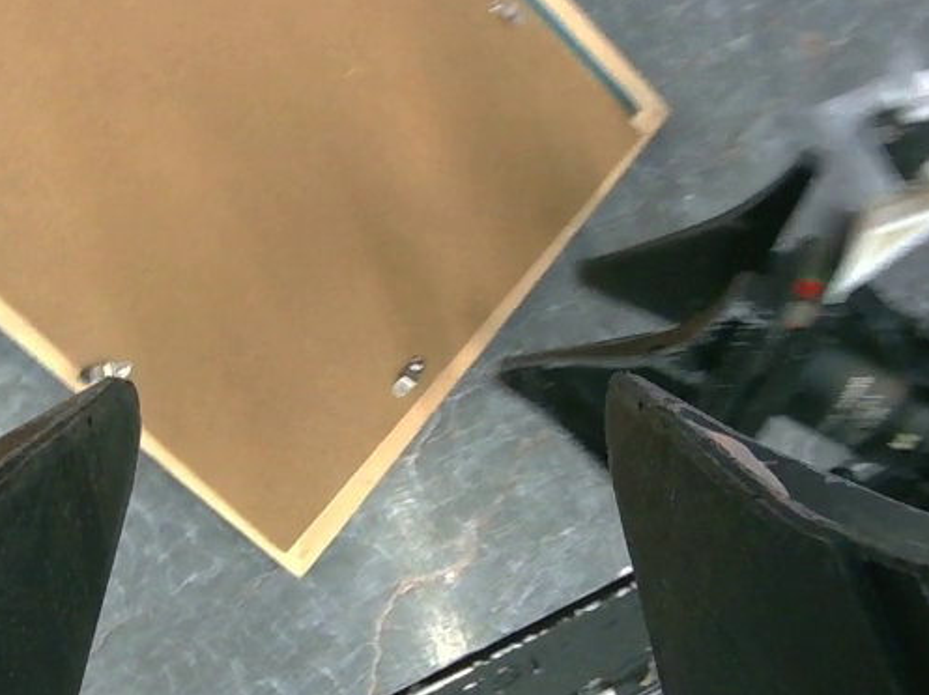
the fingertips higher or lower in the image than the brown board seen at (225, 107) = Lower
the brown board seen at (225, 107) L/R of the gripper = Left
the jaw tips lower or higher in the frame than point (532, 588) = Higher
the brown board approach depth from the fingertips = 24 centimetres
